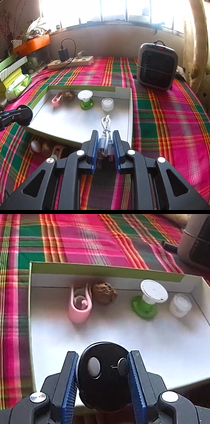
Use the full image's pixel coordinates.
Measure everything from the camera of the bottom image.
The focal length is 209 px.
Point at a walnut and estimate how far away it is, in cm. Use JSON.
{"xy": [104, 292], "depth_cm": 21.9}
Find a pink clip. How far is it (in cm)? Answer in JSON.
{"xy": [80, 304], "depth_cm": 21.5}
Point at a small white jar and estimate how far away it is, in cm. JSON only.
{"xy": [180, 305], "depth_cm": 25.3}
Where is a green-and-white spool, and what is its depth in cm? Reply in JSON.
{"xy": [148, 299], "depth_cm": 23.2}
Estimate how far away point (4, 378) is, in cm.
15.2
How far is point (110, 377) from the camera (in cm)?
11.0
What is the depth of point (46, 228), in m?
0.316
